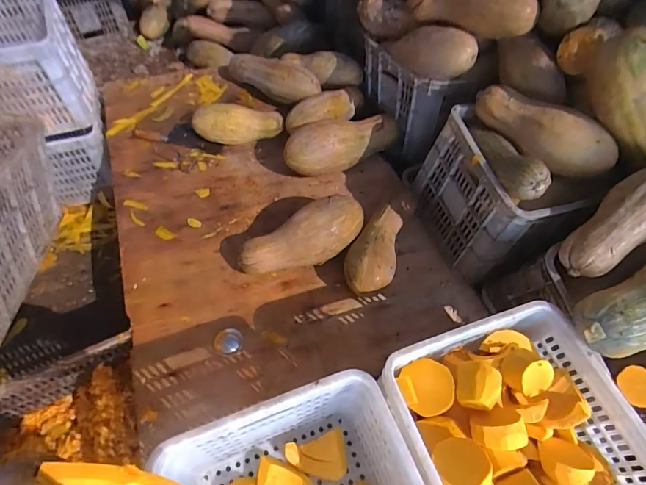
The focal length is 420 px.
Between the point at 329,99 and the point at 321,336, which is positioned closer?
the point at 321,336

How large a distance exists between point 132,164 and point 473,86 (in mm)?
991

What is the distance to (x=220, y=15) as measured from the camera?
1712mm

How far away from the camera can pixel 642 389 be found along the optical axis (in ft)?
2.336

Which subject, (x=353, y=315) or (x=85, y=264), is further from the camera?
(x=85, y=264)

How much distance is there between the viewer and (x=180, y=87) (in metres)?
1.356

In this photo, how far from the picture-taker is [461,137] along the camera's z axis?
0.999 m

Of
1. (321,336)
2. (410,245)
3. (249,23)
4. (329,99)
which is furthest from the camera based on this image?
(249,23)

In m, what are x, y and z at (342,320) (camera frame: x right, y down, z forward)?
(0.047, 0.189, 1.010)

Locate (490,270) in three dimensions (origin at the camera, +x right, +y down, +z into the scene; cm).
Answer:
(41.9, 7.1, 104.6)

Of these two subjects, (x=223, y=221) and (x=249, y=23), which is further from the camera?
(x=249, y=23)

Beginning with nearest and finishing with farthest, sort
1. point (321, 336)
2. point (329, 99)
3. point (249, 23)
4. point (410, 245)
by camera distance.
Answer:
point (321, 336)
point (410, 245)
point (329, 99)
point (249, 23)

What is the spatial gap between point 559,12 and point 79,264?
1486mm

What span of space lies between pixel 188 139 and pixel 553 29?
3.307 feet

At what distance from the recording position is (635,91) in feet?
2.593

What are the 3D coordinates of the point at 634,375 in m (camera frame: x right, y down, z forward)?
(0.535, 0.229, 0.720)

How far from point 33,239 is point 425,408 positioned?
904 mm

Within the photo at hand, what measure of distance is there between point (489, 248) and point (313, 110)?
0.627m

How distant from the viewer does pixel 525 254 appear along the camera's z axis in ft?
3.225

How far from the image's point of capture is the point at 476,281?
3.428 feet

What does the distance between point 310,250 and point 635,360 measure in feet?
2.189

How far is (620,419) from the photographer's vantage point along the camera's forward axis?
68.5 cm

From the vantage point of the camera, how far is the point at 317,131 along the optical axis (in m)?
1.132
